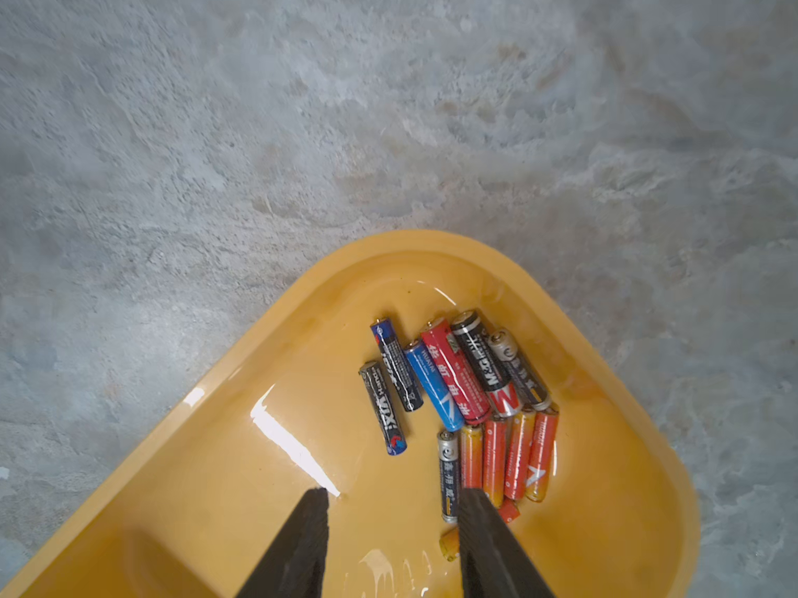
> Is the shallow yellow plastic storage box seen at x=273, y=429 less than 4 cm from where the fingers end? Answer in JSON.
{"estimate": false}
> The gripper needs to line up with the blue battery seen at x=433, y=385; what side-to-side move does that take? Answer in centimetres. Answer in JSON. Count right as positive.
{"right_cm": 1.8}
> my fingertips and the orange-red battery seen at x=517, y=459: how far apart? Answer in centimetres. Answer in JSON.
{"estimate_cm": 9.7}
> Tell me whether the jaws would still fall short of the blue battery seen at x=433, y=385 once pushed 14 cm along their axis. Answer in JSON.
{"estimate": false}
